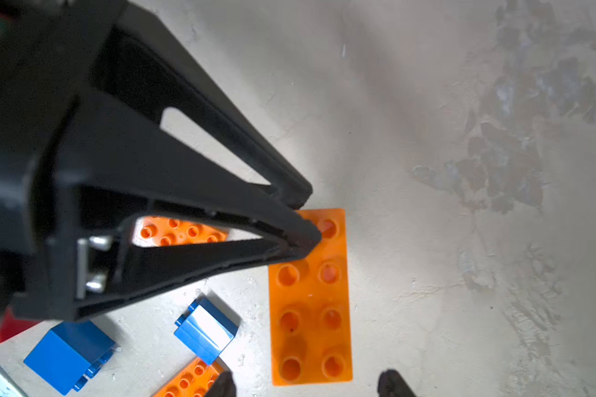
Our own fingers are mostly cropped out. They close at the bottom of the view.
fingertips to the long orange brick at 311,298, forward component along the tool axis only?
Roughly 0.042 m ahead of the tips.
